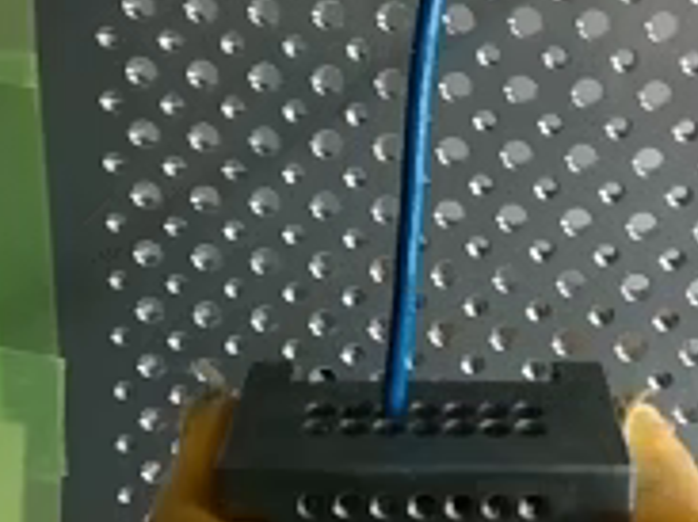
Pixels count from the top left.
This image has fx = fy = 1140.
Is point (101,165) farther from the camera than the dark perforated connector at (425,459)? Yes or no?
yes
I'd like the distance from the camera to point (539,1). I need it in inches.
13.3 in, roughly.
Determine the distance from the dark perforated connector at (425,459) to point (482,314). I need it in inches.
They're about 10.0 in apart.
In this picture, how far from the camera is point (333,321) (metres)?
Close to 0.379 m.
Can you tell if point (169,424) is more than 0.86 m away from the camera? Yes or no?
no
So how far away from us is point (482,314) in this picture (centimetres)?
Roughly 36.7 cm.
